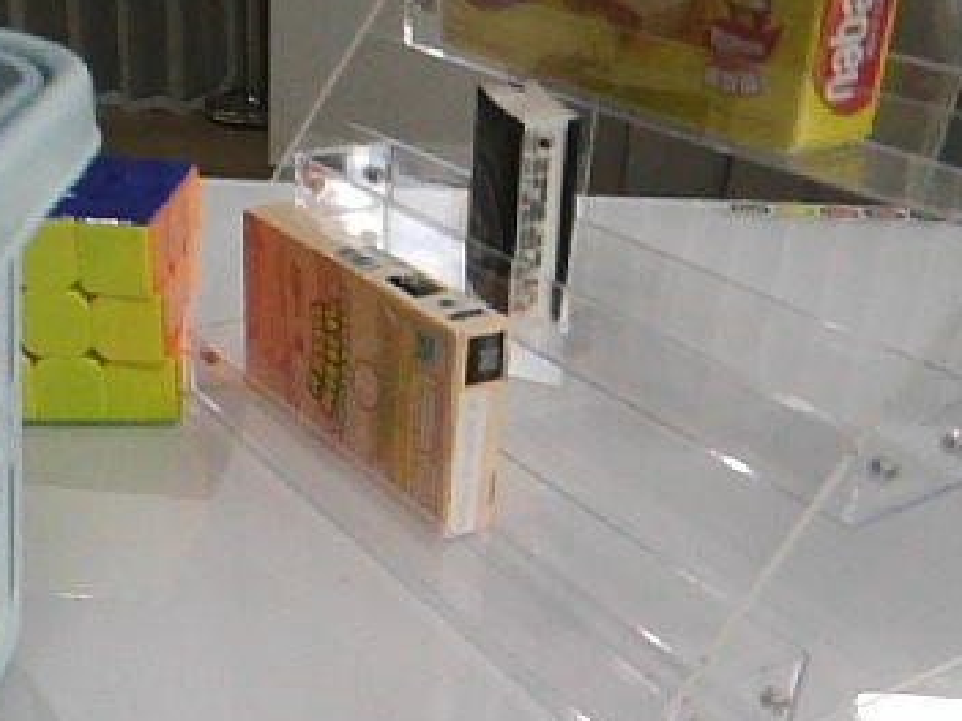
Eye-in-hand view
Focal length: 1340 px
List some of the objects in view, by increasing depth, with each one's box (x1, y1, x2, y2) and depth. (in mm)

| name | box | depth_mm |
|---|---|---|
| orange small box | [243, 202, 508, 535] | 485 |
| Rubik's cube | [22, 156, 202, 423] | 531 |

